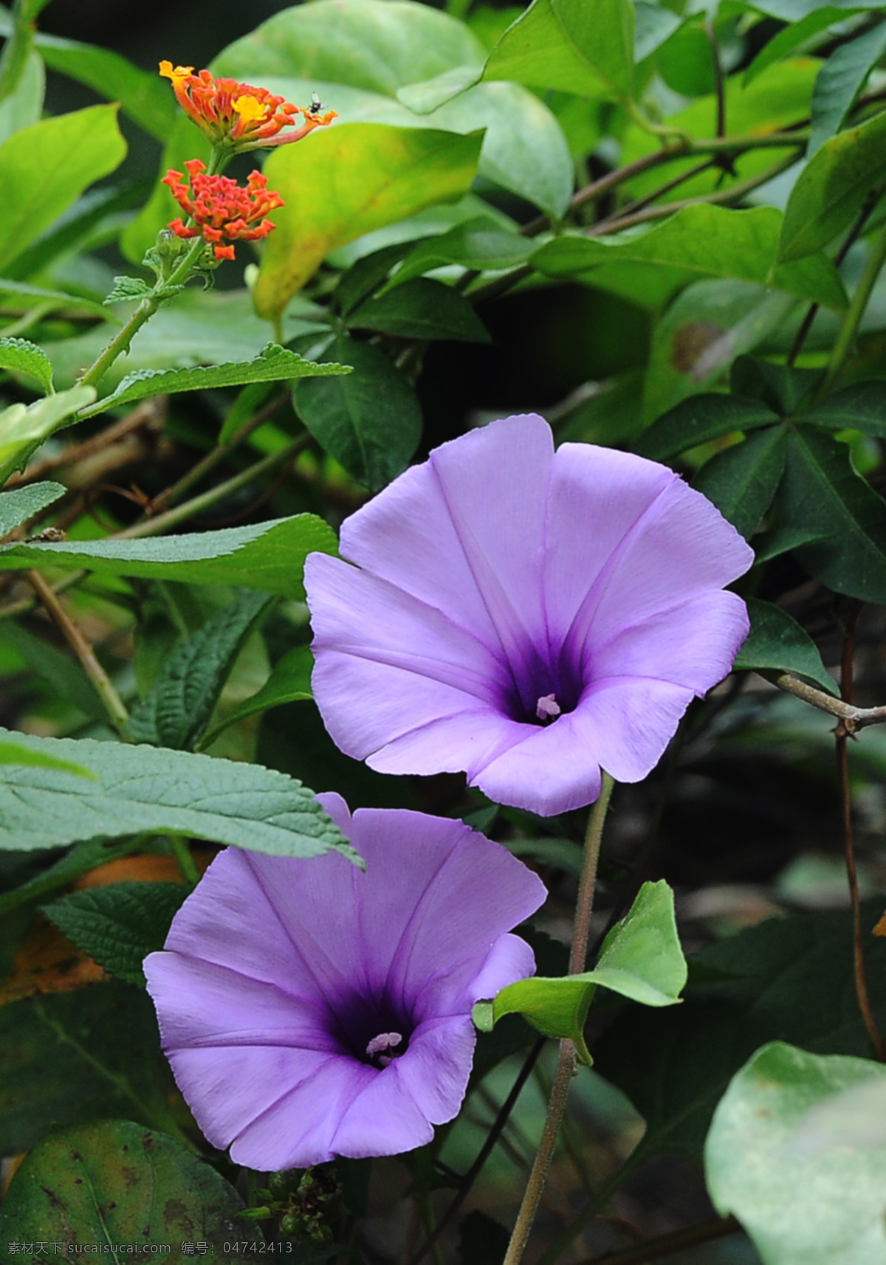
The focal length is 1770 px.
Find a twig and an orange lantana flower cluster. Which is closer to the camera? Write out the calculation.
Twig: pixel (81, 652), depth ≈ 34.5 cm
Orange lantana flower cluster: pixel (239, 110), depth ≈ 26.9 cm
Compare the depths: 26.9 < 34.5
Closer to the camera: orange lantana flower cluster
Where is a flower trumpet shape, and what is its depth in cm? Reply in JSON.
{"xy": [526, 616], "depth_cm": 29.1}
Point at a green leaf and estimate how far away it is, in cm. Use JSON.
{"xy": [703, 252], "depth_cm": 33.0}
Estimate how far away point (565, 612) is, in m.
0.290
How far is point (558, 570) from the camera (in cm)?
28.8
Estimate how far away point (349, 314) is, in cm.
35.1
